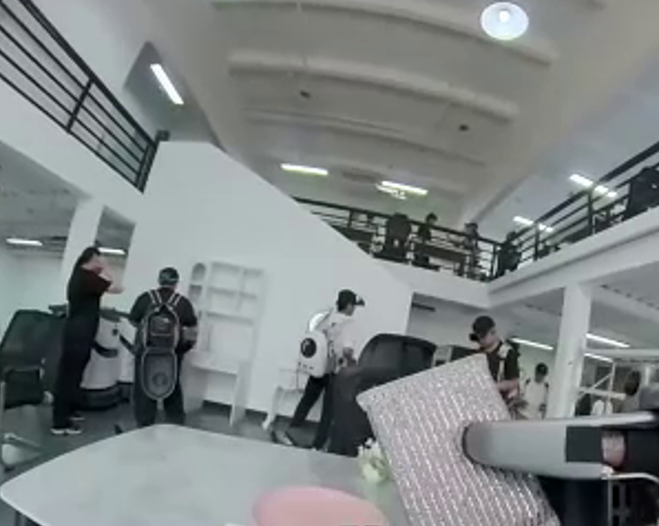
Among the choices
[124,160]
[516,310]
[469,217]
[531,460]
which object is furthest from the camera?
[469,217]

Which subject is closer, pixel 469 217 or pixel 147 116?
pixel 147 116

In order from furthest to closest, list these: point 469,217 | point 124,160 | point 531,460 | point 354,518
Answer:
1. point 469,217
2. point 124,160
3. point 354,518
4. point 531,460

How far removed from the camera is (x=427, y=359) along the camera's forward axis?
124.5 centimetres

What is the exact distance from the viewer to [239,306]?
4.162 metres

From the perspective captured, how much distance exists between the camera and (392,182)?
6796 mm

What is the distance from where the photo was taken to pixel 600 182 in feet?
11.936

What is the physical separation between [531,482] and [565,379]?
4.037 meters

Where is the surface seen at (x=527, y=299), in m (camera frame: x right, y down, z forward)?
(2.966, 0.420, 4.553)

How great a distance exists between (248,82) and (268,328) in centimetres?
463.5

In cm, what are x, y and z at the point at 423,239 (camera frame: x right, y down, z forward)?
(168.6, -46.1, 604.7)

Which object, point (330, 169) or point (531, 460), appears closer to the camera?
point (531, 460)

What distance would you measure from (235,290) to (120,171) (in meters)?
2.414

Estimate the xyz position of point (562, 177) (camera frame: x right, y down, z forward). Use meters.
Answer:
(3.610, -1.556, 4.763)

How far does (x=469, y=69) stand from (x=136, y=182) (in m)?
5.116

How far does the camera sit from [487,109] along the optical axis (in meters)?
5.146

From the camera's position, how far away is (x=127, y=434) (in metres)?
0.791

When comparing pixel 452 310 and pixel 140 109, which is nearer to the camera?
pixel 140 109

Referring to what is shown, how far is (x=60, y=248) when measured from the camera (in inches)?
157.09

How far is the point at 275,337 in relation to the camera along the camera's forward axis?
402.2 cm

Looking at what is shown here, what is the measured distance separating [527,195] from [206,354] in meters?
5.672

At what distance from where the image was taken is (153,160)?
194.60 inches

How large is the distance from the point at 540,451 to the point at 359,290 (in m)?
4.116
